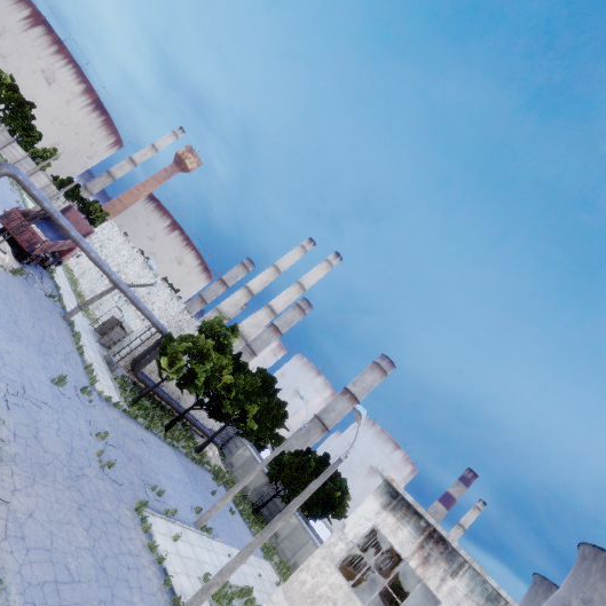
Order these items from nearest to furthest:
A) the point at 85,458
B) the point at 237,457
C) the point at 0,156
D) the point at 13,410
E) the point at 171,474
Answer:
the point at 13,410, the point at 85,458, the point at 171,474, the point at 237,457, the point at 0,156

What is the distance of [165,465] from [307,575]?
1234 centimetres

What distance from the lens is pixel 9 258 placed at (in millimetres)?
24825

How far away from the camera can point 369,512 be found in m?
17.8

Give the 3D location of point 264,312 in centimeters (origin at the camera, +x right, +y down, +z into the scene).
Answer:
(-629, 153, 5692)

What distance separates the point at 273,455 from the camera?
2295 centimetres

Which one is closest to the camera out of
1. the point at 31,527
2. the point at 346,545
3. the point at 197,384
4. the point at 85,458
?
the point at 31,527

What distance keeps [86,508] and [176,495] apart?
32.8 feet

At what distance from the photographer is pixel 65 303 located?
31.6m

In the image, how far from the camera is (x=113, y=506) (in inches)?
591

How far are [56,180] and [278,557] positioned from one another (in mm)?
80516

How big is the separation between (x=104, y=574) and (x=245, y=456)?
31113 mm

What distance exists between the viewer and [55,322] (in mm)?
25344

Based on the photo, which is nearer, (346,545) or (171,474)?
(346,545)

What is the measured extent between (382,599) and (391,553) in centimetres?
519

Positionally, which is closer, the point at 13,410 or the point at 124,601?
the point at 124,601

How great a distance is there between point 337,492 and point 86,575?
36.1 m

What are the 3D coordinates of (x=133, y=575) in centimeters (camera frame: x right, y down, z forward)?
(-626, 1002, 1290)

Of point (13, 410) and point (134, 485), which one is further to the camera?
point (134, 485)

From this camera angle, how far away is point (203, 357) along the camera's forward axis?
90.9 feet

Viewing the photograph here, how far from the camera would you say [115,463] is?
17029 millimetres

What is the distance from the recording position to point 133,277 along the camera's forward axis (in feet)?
127

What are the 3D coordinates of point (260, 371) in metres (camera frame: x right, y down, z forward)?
(-4.45, 7.06, 36.98)
